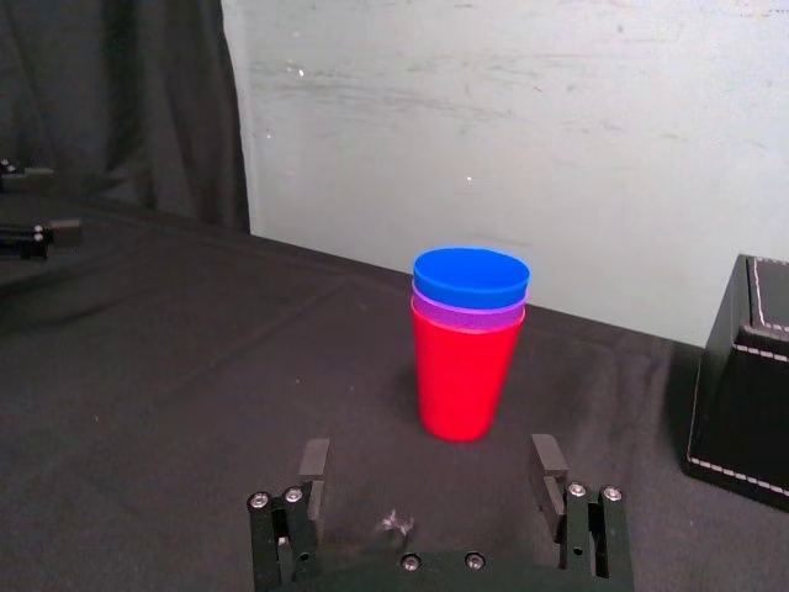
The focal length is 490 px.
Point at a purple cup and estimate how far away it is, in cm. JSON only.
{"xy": [475, 320], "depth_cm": 24.6}
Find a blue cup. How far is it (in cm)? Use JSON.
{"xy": [464, 274], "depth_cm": 29.1}
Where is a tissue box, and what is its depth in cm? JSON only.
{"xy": [737, 447], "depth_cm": 25.0}
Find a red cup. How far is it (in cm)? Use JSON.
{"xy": [461, 363], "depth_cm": 25.8}
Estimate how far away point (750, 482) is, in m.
0.254
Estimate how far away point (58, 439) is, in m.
0.280
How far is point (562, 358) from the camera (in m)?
0.379
